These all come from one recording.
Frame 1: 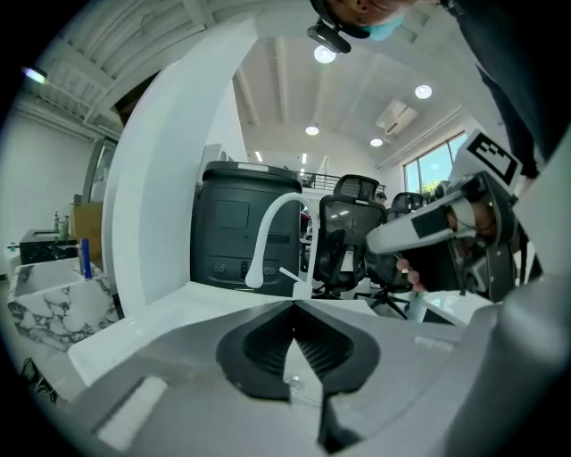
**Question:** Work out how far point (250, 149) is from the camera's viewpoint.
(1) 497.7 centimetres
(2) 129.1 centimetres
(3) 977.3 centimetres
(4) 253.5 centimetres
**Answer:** (1) 497.7 centimetres

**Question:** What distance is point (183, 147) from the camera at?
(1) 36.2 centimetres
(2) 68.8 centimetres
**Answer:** (1) 36.2 centimetres

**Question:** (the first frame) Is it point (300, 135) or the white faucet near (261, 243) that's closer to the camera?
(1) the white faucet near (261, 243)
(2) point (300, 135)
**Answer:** (1) the white faucet near (261, 243)

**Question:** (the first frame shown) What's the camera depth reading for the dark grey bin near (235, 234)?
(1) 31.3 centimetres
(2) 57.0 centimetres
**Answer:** (2) 57.0 centimetres

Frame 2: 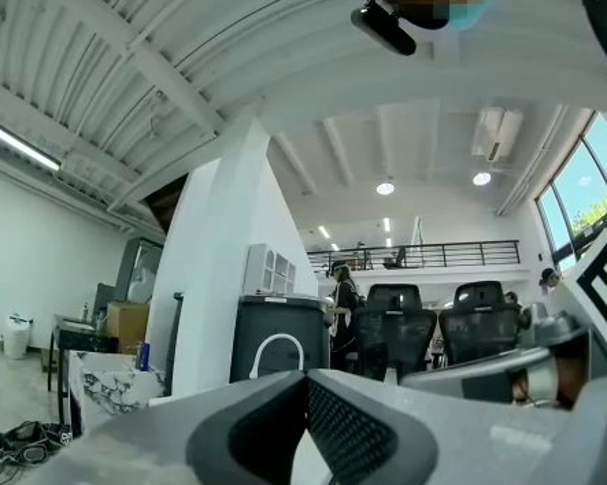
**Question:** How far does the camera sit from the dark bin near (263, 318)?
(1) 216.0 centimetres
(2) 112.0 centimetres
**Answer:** (2) 112.0 centimetres

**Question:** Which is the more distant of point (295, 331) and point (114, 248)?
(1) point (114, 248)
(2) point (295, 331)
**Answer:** (1) point (114, 248)

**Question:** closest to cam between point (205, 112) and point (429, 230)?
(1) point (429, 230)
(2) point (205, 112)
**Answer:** (2) point (205, 112)

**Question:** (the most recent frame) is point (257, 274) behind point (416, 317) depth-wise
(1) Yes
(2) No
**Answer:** (1) Yes

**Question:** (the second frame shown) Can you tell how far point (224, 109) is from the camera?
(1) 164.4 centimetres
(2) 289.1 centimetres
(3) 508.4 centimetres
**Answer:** (1) 164.4 centimetres

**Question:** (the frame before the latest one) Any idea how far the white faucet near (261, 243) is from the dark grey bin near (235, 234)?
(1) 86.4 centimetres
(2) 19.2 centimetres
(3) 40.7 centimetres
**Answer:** (3) 40.7 centimetres

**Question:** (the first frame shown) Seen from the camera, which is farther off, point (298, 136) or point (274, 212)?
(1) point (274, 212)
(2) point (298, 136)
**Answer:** (2) point (298, 136)

